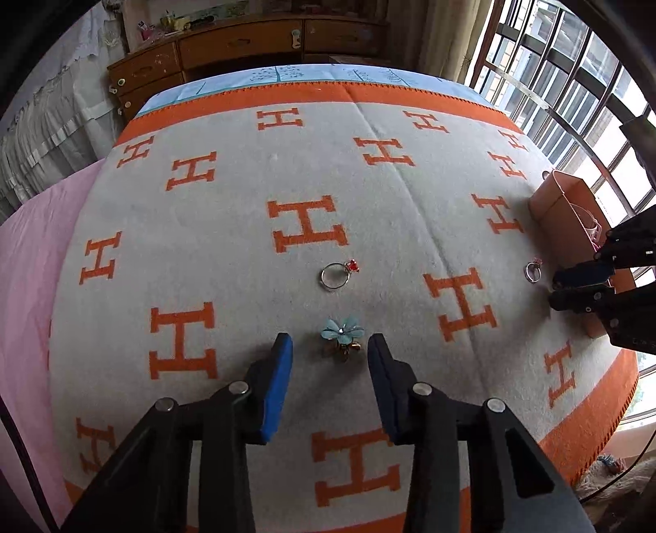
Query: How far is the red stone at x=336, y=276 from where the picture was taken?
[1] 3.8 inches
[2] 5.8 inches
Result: [2] 5.8 inches
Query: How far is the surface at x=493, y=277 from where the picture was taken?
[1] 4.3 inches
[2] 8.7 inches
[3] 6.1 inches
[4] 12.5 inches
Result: [3] 6.1 inches
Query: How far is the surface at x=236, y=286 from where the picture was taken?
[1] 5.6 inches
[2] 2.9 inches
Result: [1] 5.6 inches
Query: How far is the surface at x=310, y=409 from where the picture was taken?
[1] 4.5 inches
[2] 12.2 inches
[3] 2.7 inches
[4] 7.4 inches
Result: [1] 4.5 inches
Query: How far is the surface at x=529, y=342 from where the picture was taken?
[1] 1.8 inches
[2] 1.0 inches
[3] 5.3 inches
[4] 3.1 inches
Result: [3] 5.3 inches
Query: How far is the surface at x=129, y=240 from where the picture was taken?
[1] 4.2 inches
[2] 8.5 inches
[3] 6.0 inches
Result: [3] 6.0 inches
